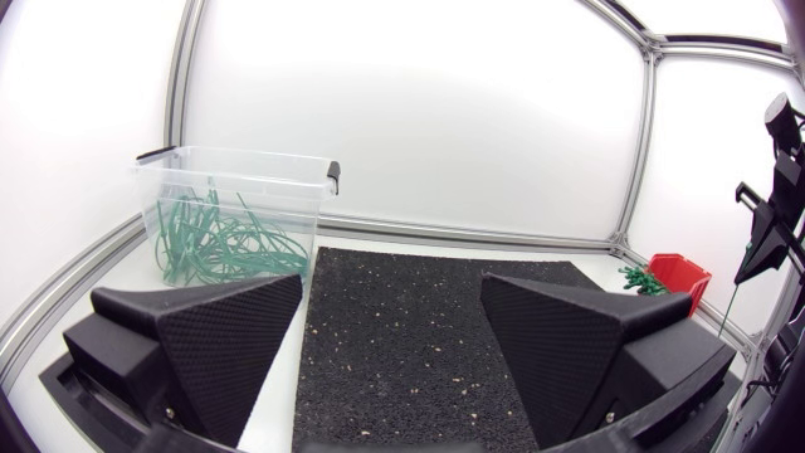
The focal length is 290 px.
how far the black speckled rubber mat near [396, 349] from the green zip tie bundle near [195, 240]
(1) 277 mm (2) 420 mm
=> 1
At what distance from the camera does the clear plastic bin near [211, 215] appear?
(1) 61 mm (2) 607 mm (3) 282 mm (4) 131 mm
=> 3
